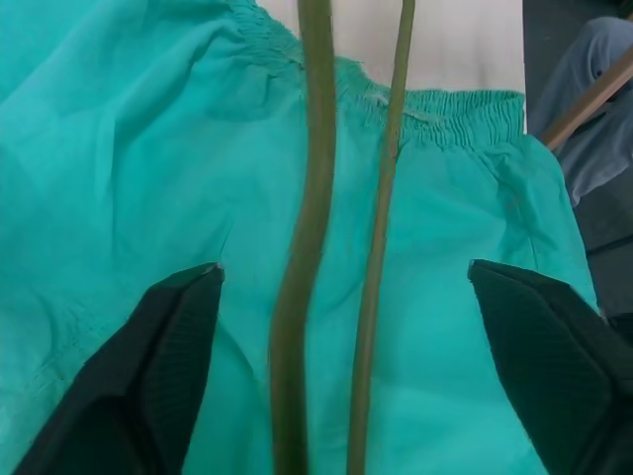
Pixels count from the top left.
Say the depth of pixel (72,27). A rough figure will do.
=> 17 centimetres
Please tell me the depth of pixel (201,272) as seen from the camera. A rough figure will do.
=> 9 centimetres
I need to know which is nearer the camera, pixel (421,311) or pixel (51,309).
=> Pixel (51,309)
